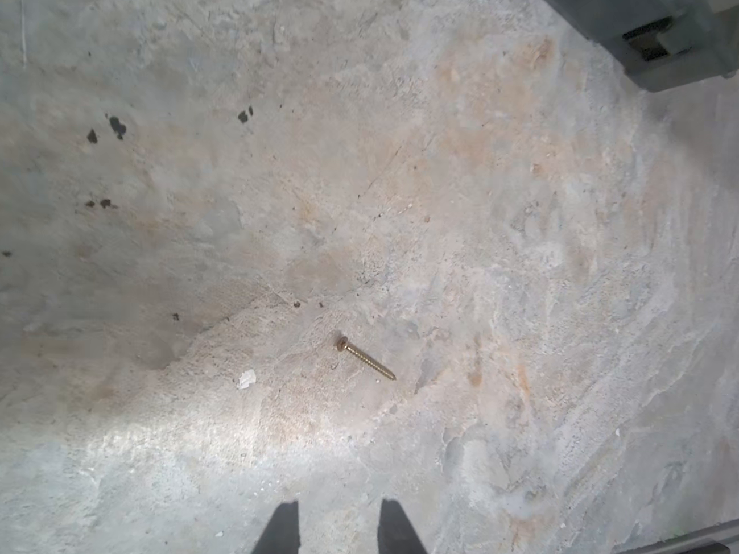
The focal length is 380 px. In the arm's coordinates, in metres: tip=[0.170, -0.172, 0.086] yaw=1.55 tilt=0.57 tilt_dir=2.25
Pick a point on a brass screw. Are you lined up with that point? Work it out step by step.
Brass screw: at (344, 345)
Where the gripper would land: (248, 403)
Offset right in the image ≈ 0.047 m
Offset up in the image ≈ 0.021 m
Image right, in the arm's axes = (cos(yaw), sin(yaw)) = (cos(1.55), sin(1.55)) = (0.021, 1.000)
Image up, in the arm's axes = (-sin(yaw), cos(yaw)) = (-1.000, 0.021)
Move = offset right × image right + offset up × image up = 0.047 × (0.021, 1.000) + 0.021 × (-1.000, 0.021) = (-0.020, 0.047) m
Target = tip + move = (0.170, -0.172) + (-0.020, 0.047) = (0.150, -0.125) m
Length of the move = √((-0.020)² + 0.047²) = 0.051 m
Lined up (within 0.02 m)? 0.051 ≥ 0.02, so no
